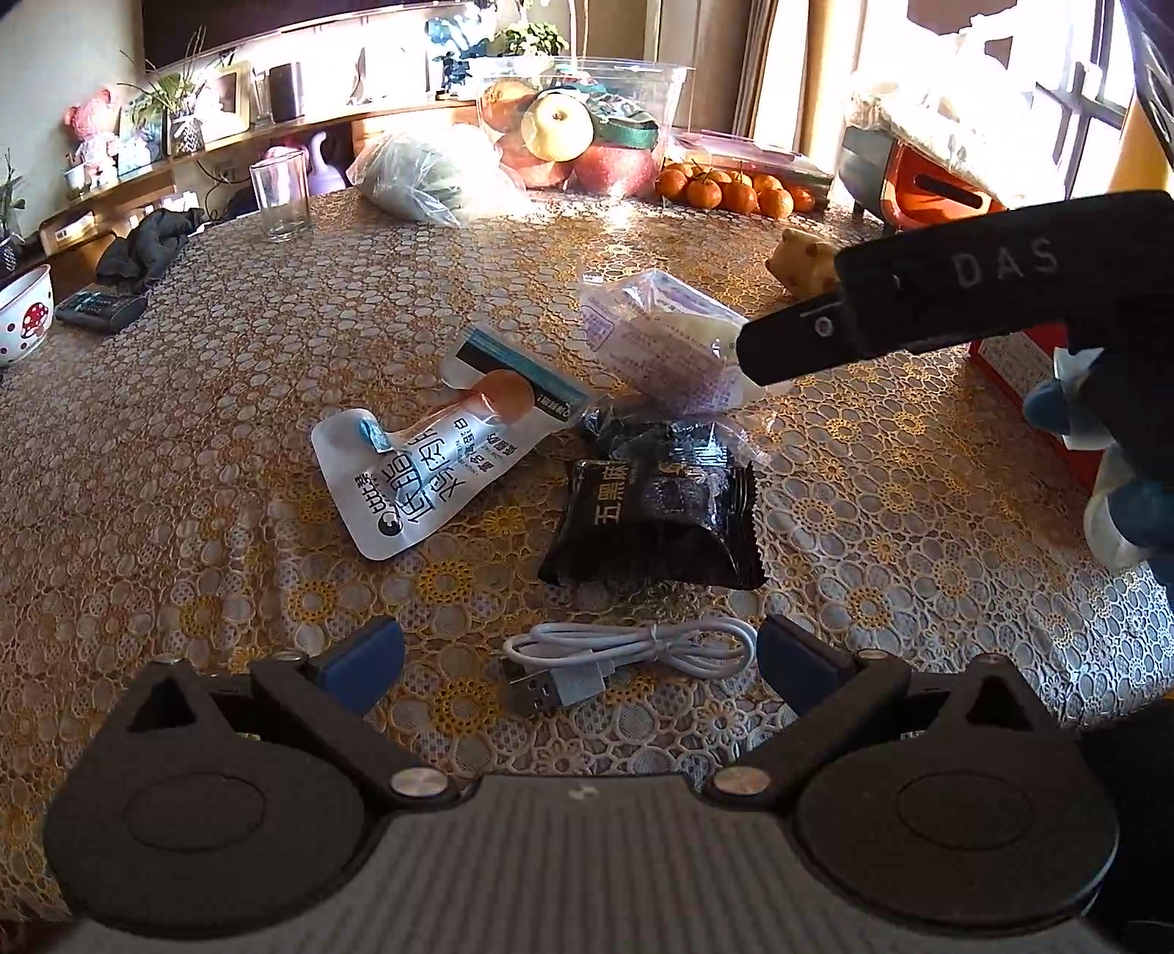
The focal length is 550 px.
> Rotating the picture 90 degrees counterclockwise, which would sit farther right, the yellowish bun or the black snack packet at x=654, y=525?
the black snack packet
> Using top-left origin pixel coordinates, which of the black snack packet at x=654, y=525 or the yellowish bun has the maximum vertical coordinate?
the black snack packet
